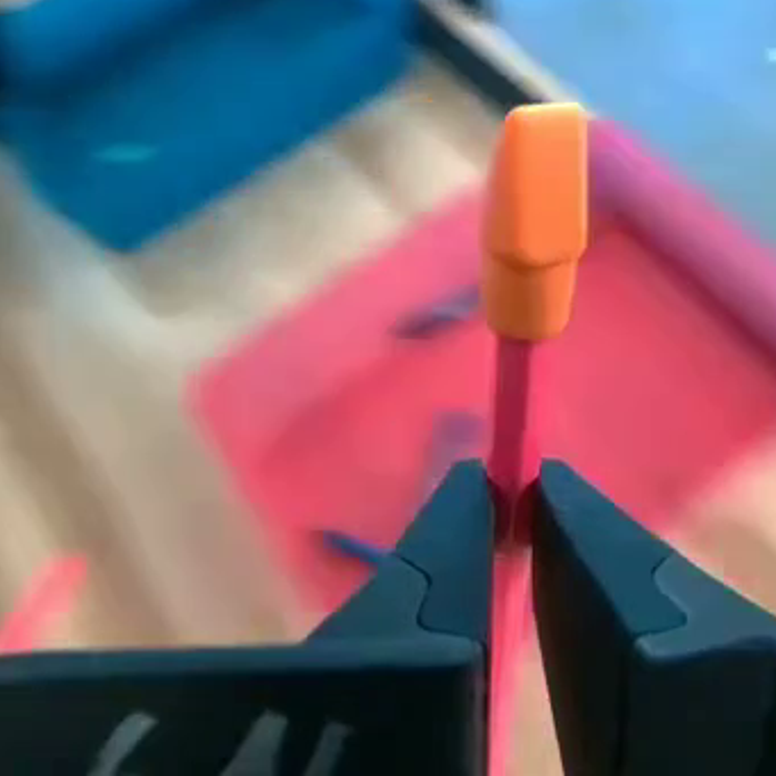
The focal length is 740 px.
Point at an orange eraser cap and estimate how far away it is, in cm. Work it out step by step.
Location: (535, 221)
Opposite edges: (535, 105), (535, 337)
Apparent size = 337 - 105 = 232 px
Real size ≈ 2.5 cm
Depth = focal length × real size / apparent size = 740 × 2.5 / 232 = 8.0 cm
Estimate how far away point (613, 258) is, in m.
0.424
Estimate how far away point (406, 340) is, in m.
0.419
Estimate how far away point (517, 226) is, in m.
0.079
